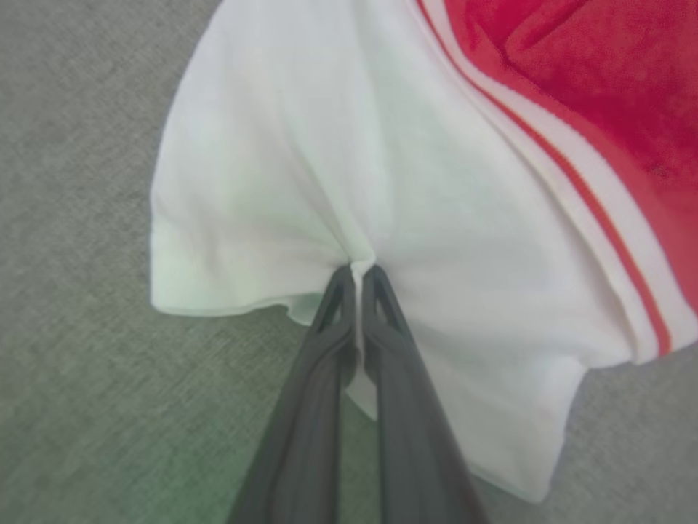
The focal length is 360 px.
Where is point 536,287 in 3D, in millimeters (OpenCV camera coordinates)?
(47, 6, 87)

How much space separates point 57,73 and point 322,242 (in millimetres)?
93

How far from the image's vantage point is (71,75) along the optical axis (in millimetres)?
103

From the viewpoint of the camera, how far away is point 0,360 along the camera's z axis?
94 mm

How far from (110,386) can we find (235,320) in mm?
34

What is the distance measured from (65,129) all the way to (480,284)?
0.12 meters

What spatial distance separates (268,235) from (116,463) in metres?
0.07

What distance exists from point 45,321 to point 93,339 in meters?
0.01

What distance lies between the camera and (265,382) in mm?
90

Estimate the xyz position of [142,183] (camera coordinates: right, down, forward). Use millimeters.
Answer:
(-55, -21, 97)

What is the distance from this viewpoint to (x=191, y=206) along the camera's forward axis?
0.09 m

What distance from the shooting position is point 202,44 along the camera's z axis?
95mm

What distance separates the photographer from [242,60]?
0.10m

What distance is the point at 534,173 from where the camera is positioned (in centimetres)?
8.4

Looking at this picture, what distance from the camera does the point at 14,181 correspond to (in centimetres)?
10.0

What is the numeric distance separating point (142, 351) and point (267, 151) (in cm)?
6.0

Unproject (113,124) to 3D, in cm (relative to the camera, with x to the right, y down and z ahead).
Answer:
(-6.5, -3.8, 10.0)

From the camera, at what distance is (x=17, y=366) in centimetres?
9.4
